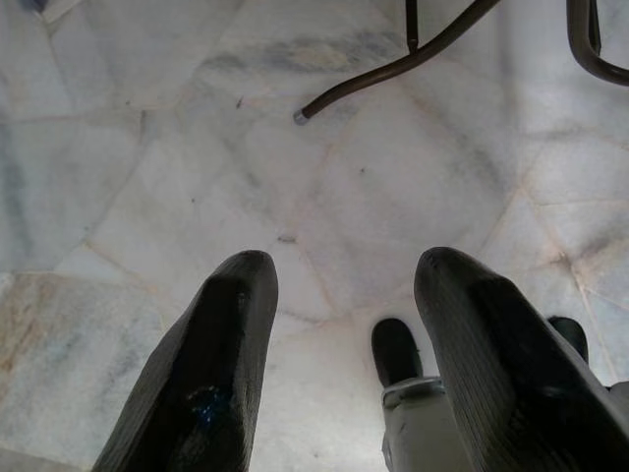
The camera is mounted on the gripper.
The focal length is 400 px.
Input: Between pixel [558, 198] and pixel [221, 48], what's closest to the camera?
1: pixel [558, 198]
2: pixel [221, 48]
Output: 1
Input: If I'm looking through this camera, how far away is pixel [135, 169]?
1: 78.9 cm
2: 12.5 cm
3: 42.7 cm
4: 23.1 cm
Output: 1
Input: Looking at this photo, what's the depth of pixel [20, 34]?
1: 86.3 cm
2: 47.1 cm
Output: 1
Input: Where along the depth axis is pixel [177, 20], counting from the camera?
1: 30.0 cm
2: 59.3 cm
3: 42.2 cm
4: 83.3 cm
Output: 4
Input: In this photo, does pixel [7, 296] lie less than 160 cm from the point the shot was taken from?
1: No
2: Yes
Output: 2
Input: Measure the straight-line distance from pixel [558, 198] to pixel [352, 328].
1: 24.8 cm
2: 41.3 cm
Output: 2
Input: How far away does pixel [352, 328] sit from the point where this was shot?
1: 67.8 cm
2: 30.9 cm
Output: 1
